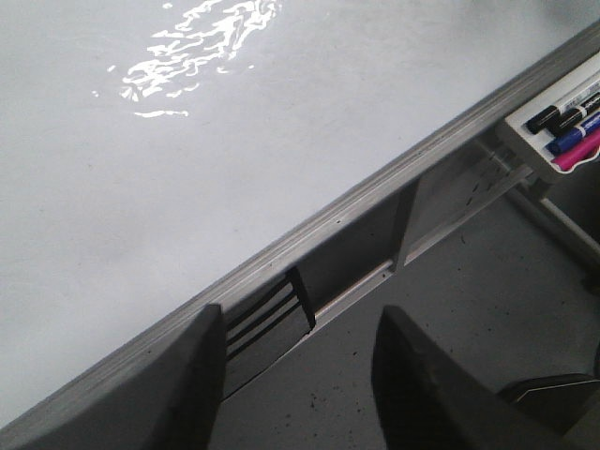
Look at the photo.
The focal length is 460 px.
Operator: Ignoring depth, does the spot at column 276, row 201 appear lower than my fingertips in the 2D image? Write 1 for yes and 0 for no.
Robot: 0
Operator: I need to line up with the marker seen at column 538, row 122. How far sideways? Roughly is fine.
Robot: 24 centimetres to the right
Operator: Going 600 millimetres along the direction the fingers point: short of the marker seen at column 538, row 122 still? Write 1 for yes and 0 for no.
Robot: 0
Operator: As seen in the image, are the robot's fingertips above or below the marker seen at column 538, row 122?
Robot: below
